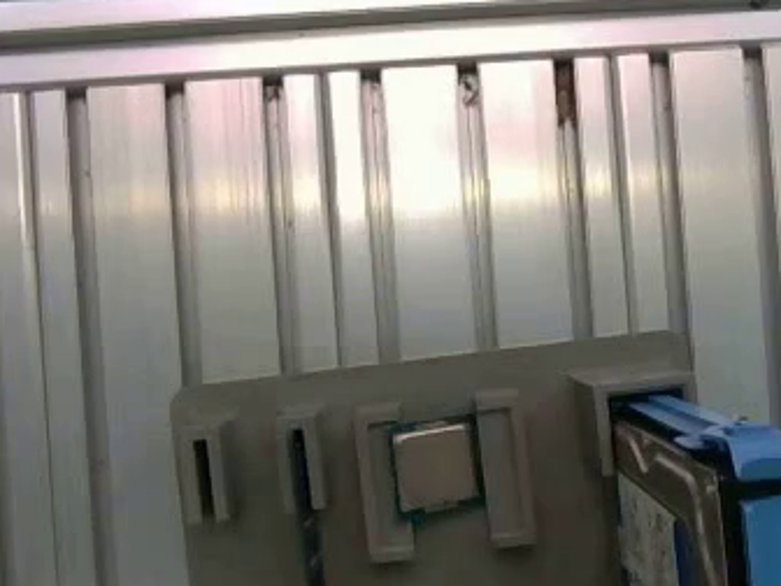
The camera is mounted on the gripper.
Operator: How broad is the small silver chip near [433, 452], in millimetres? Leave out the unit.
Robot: 30
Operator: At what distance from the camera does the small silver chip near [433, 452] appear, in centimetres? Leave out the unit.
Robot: 35.7
